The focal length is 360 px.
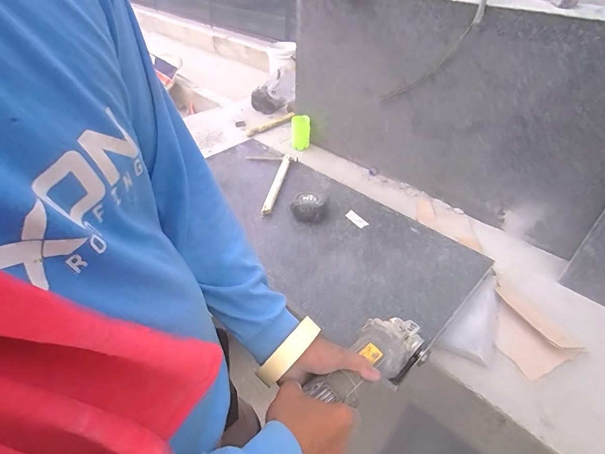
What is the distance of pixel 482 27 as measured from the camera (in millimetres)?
700

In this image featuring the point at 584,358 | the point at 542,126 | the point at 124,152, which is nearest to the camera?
the point at 124,152

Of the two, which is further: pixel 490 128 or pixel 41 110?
pixel 490 128

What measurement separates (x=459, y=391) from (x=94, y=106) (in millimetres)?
637

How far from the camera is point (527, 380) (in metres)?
0.578

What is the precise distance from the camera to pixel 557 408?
546 mm

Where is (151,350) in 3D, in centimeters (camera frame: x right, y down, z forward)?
(-8.8, 7.2, 20.8)

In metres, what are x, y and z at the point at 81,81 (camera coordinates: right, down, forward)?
(-0.124, -0.082, 0.200)

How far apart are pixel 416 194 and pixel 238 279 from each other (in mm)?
683

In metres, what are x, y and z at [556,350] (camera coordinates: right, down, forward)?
(0.416, 0.203, 0.597)

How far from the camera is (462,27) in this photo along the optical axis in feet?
2.318

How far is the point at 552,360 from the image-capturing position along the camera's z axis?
58.8cm

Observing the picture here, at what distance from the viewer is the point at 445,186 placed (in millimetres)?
909

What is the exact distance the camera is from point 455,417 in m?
0.633

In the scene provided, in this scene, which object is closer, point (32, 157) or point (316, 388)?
point (32, 157)

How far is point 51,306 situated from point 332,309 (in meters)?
0.516

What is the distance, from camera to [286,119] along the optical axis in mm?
1304

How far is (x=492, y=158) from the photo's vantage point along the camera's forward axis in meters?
0.804

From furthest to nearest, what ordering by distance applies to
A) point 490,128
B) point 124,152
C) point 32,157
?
point 490,128 > point 124,152 > point 32,157

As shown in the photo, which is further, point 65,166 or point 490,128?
point 490,128

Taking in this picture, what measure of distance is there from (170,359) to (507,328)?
2.018 ft

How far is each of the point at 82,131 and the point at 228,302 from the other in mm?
247

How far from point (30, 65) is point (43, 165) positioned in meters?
0.048
